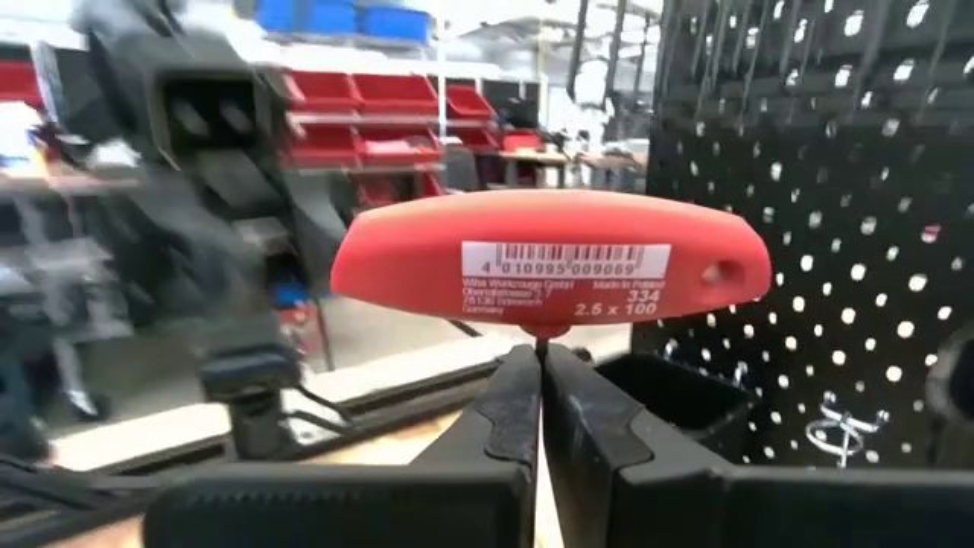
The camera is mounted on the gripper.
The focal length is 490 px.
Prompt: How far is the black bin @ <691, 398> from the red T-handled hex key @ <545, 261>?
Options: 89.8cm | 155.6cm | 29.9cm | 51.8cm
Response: 29.9cm

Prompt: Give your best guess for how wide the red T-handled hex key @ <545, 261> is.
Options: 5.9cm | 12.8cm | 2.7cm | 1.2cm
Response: 2.7cm

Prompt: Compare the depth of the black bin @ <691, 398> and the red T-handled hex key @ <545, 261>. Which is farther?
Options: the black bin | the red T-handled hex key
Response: the black bin

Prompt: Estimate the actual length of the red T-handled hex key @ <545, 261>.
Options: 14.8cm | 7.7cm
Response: 7.7cm

